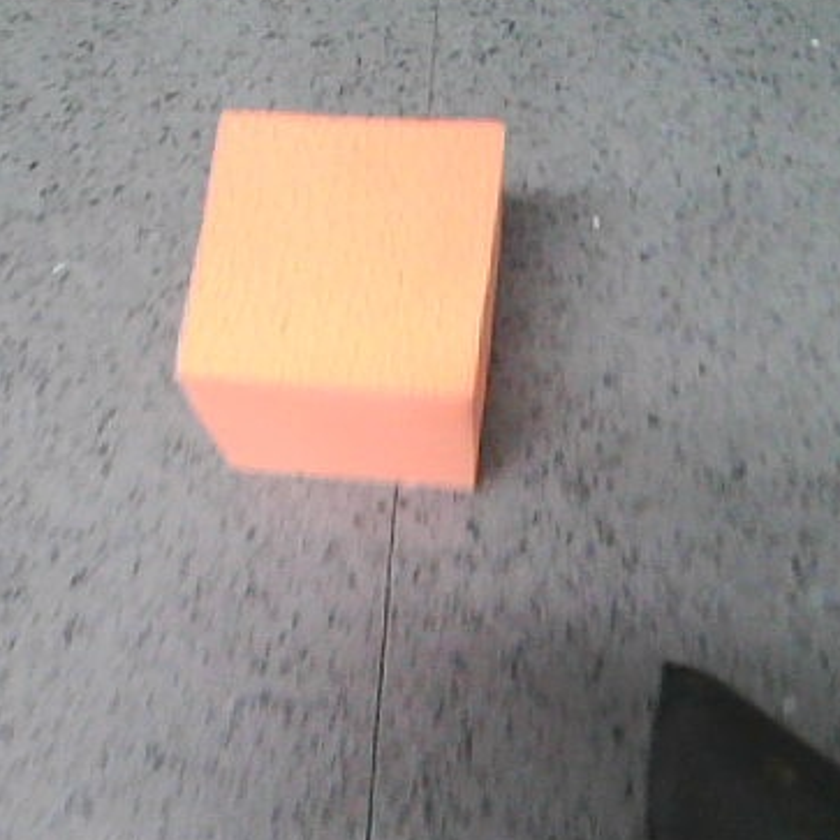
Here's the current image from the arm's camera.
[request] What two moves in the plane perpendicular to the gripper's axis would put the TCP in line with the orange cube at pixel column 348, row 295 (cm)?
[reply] right by 0.9 cm, up by 2.1 cm
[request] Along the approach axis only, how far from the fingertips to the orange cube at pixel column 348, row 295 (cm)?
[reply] 12.6 cm
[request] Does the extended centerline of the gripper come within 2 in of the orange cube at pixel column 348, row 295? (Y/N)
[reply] Y
